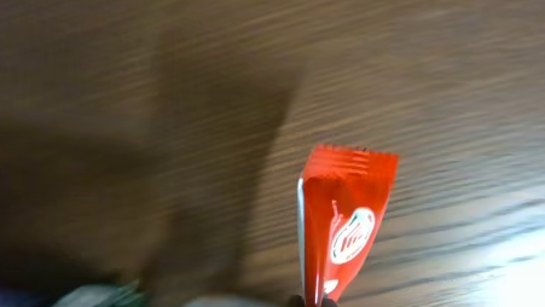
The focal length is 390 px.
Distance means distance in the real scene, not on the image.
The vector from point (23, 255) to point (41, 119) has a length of five centimetres.
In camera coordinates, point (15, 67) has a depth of fourteen centimetres.
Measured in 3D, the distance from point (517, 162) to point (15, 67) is seventeen centimetres.
